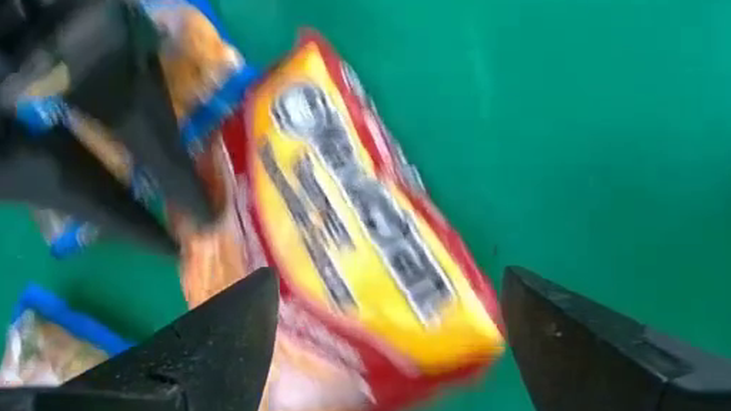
How far does the spot at pixel [223, 314] lie from the point of view of this shot, in centimeters? Reply in plain English.
The spot at pixel [223, 314] sits about 8 centimetres away.
How far does the spot at pixel [266, 254] lie from the point of view of this shot, in centimeters? Reply in plain English.
The spot at pixel [266, 254] sits about 17 centimetres away.
How far does the spot at pixel [370, 316] lie from the point of view of this shot, in centimeters? Reply in plain English.
The spot at pixel [370, 316] sits about 15 centimetres away.
How far does the spot at pixel [329, 143] lie from the point of view of this shot, in centimeters? Reply in plain English.
The spot at pixel [329, 143] sits about 17 centimetres away.
How far does the spot at pixel [606, 47] lie from the point of view of this shot, in centimeters? Reply in plain English.
The spot at pixel [606, 47] sits about 19 centimetres away.
How far does the spot at pixel [540, 407] lie from the point of view of this shot, in centimeters? Reply in plain English.
The spot at pixel [540, 407] sits about 9 centimetres away.
Camera distance of the spot at pixel [517, 180], in centimeters? Reply in plain English.
Around 19 centimetres.
Give the 3D distance separating the spot at pixel [223, 314] and the spot at pixel [606, 47]. Report lengths in centimeters. Reply in plain English.
I get 18 centimetres.
